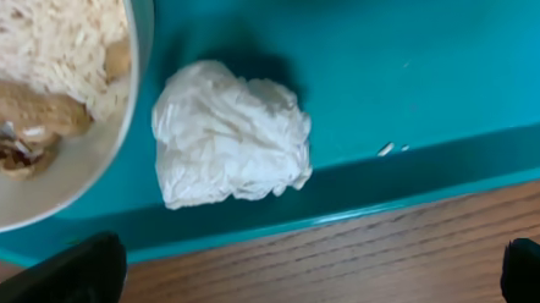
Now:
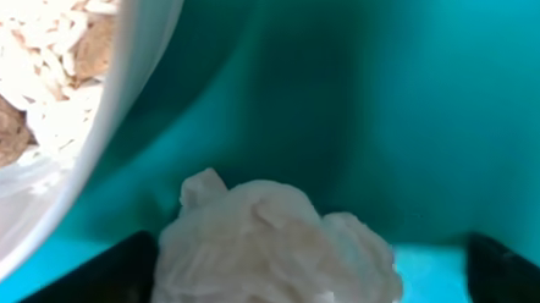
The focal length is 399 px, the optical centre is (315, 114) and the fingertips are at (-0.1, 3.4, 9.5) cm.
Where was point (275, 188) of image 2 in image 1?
[206, 64]
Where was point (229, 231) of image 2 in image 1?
[181, 93]
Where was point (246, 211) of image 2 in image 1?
[189, 80]
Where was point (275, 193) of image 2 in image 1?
[206, 66]
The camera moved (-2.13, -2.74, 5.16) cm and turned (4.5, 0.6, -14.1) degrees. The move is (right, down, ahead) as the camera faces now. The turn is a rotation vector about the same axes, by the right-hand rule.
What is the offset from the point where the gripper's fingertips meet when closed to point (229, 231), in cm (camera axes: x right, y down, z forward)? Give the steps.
Same point in image 1: (181, 93)
Lens distortion: small
Corrected for the turn = (181, 93) rotated by (-4.5, -0.6, 14.1) degrees = (182, 92)
Parallax in y = 92 − 231 = -139 px
Pixels from centre = 92 − 114 = -22 px
Depth = (focal length × move down − pixels from centre × move ahead) ÷ parallax = (399 × (-2.74) − (-22) × 5.16) ÷ (-139) = (-1093.26 − (-113.52)) ÷ (-139) = -979.74 ÷ (-139) = 7.0 cm
Right of the camera = (x − centre x) × depth ÷ focal length = (229 − 315) × 7.0 ÷ 399 = -1.5 cm
Down from the camera = (y − centre y) × depth ÷ focal length = (231 − 114) × 7.0 ÷ 399 = 2.1 cm
From the fingertips = (right, down, depth) − fingertips = (-1.5, 2.1, 7.0) − (-0.1, 3.4, 9.5) = (-1.4, -1.3, -2.5) cm
Between the fingers? no
